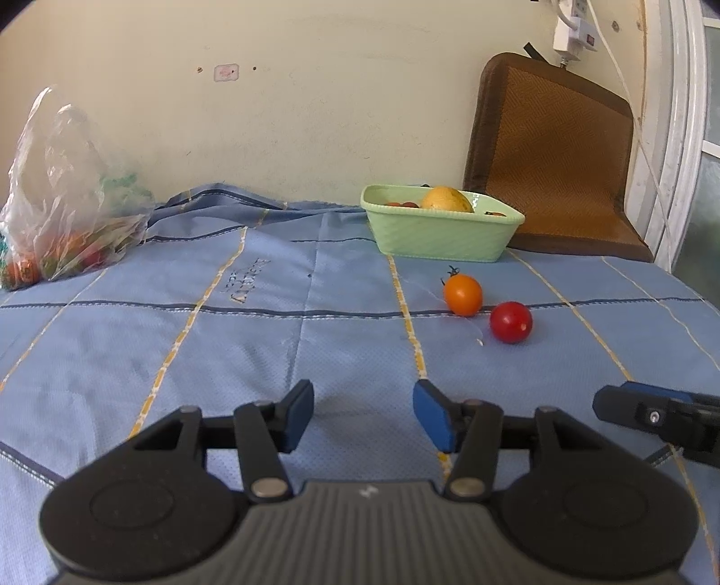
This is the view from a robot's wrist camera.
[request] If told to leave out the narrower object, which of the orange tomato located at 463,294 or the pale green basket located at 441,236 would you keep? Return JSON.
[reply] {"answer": "the pale green basket"}
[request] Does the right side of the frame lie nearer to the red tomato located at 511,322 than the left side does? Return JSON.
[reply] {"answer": "yes"}
